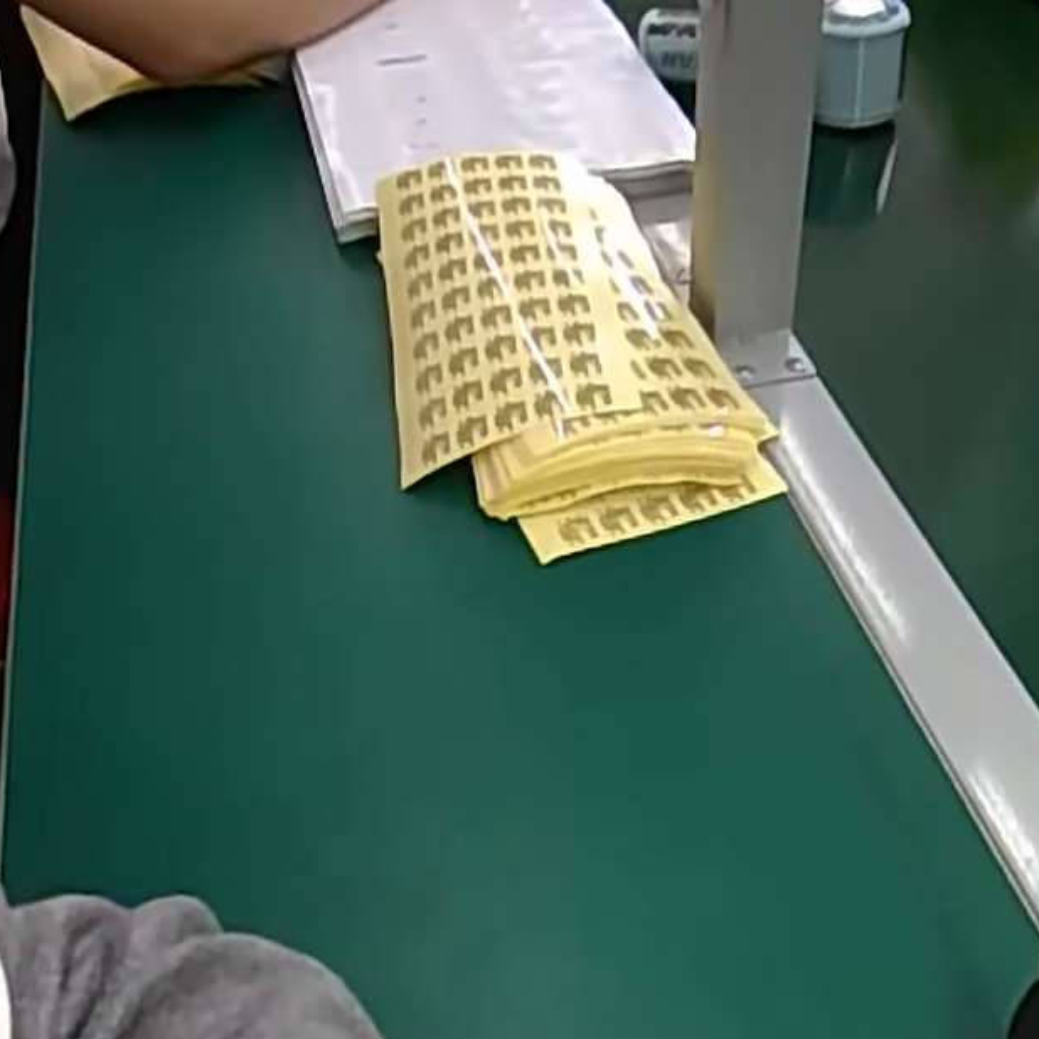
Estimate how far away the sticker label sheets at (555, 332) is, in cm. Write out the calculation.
Edge pixels: (547, 153), (547, 565)
True size ≈ 18.3 cm
Apparent size = 565 − 153 = 412 px
Focal length ≈ 1350 px
Distance from the camera = focal length × true size / apparent size = 1350 × 18.3 / 412 = 60.0 cm
